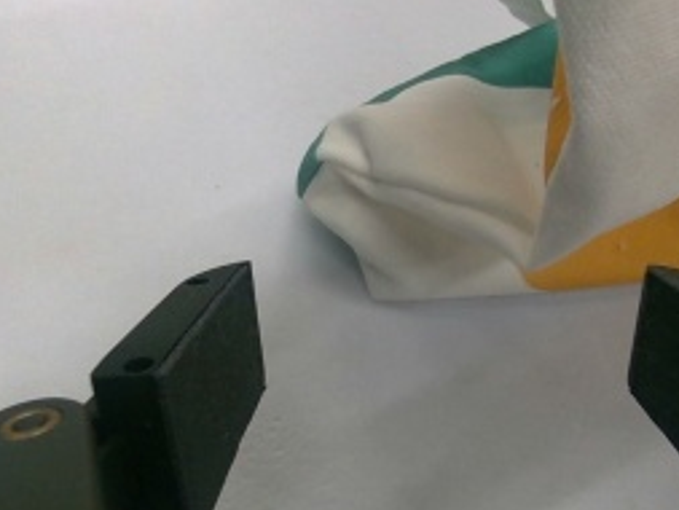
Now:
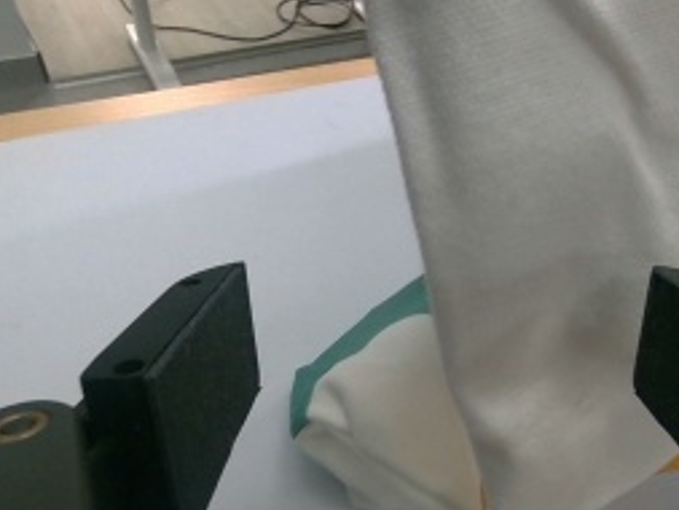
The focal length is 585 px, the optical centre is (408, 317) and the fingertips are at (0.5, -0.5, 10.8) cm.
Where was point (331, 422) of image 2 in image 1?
[347, 163]
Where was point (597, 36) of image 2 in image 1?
out of view
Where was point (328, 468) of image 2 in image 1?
[341, 235]
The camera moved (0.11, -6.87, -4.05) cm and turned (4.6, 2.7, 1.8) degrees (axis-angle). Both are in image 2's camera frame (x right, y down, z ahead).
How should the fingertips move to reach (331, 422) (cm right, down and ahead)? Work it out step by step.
Match in image 1: (347, 163)
Lens distortion: small
With the camera's turn undone = (347, 163) rotated by (-4.6, -2.7, -1.8) degrees = (316, 214)
Parallax in y = 214 - 422 = -208 px
Pixels from centre = 214 - 317 = -103 px
Depth = (focal length · move down - pixels from centre · move ahead) / parallax = (585 · (-6.87) - (-103) · (-4.05)) / (-208) = (-4018.95 - 417.15) / (-208) = -4436.1 / (-208) = 21.3 cm
Right of the camera = (x - centre x) · depth / focal length = (331 - 408) · 21.3 / 585 = -2.8 cm
Down from the camera = (y - centre y) · depth / focal length = (422 - 317) · 21.3 / 585 = 3.8 cm
Offset = (right, down, depth) - fingertips = (-2.8, 3.8, 21.3) - (0.5, -0.5, 10.8) = (-3.3, 4.3, 10.5) cm
Between the fingers? no
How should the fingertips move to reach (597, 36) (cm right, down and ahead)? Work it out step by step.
Match in image 1: out of view, so can't triangulate
Depth ≈ 10.2 cm
Right of the camera = (x - centre x) · depth / focal length = (597 - 408) · 10.2 / 585 = 3.3 cm
Down from the camera = (y - centre y) · depth / focal length = (36 - 317) · 10.2 / 585 = -4.9 cm
Offset = (right, down, depth) - fingertips = (3.3, -4.9, 10.2) - (0.5, -0.5, 10.8) = (2.8, -4.4, -0.6) cm
Between the fingers? no
